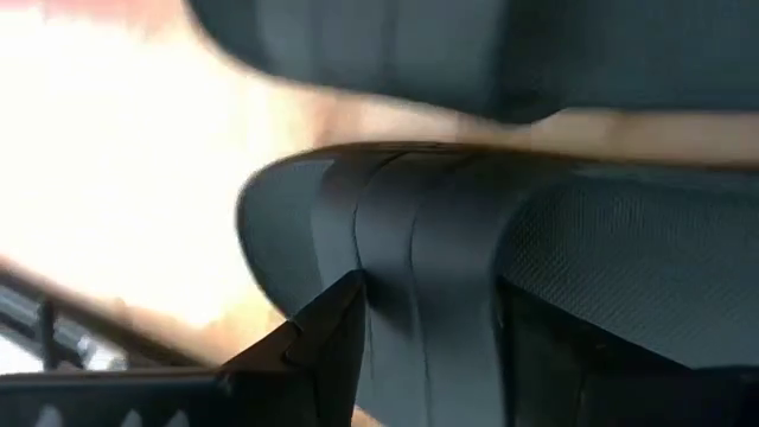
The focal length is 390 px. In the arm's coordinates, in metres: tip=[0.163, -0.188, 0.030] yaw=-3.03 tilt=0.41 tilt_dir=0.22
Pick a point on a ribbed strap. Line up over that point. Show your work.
Ribbed strap: pixel (451, 261)
Where the gripper would land: (418, 284)
Gap right in the picture ≈ 0.010 m
Gap up in the picture ≈ 0.012 m
Picture right, in the arm's axes = (cos(yaw), sin(yaw)) = (cos(-3.03), sin(-3.03)) = (-0.994, -0.111)
Picture up, in the arm's axes = (-sin(yaw), cos(yaw)) = (0.111, -0.994)
Move = gap right × picture right + gap up × picture up = 0.010 × (-0.994, -0.111) + 0.012 × (0.111, -0.994) = (-0.009, -0.013) m
Goal = tip + move = (0.163, -0.188) + (-0.009, -0.013) = (0.154, -0.201) m
Distance to move = √((-0.009)² + (-0.013)²) = 0.016 m
Lined up before moving (within 0.02 m)? 0.016 < 0.02, so yes
